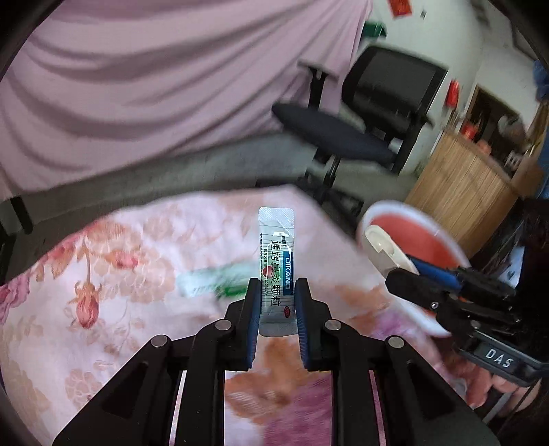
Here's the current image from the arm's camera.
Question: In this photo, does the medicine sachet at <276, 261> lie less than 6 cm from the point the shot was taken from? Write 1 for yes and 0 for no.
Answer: 0

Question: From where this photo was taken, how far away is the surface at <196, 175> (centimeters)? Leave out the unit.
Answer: 100.1

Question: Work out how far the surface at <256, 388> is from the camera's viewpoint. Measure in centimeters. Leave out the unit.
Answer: 10.7

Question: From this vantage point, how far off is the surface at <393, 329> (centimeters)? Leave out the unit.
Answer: 15.8

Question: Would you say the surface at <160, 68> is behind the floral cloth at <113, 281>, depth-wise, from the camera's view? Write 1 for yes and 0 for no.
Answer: 1

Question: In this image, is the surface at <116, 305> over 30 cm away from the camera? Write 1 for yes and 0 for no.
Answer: 0

